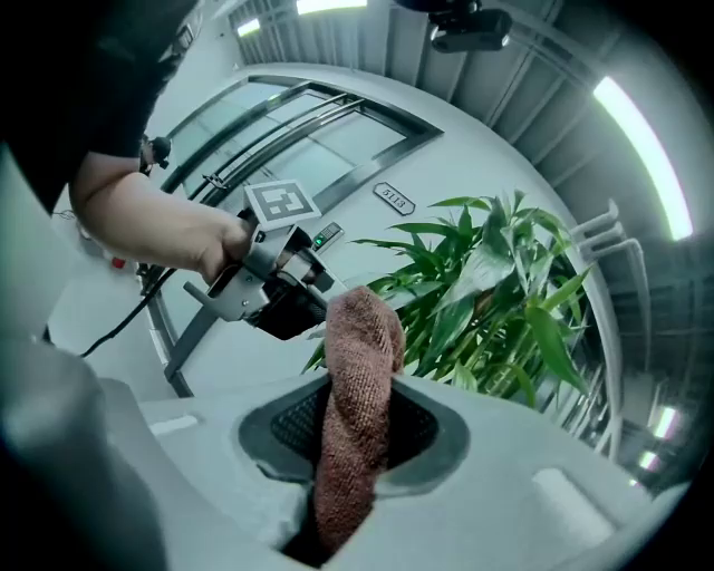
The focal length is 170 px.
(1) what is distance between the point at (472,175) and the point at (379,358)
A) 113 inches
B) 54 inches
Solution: B
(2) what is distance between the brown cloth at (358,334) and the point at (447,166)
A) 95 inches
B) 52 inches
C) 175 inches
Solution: B
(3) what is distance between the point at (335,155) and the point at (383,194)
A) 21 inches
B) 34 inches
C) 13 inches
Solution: A
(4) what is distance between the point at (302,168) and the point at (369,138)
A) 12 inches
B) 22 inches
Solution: B
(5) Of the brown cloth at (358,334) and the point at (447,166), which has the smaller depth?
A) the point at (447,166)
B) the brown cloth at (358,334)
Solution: B
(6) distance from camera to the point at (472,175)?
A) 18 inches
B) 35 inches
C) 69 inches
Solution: B
